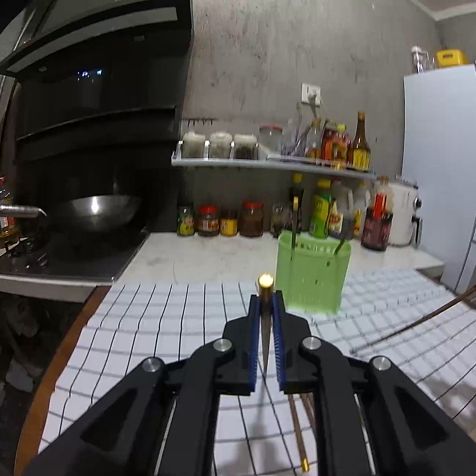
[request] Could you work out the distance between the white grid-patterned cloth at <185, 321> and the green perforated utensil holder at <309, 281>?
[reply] About 240 millimetres
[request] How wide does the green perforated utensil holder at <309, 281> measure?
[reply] About 133 millimetres
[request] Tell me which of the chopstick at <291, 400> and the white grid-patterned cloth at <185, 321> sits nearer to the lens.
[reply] The chopstick
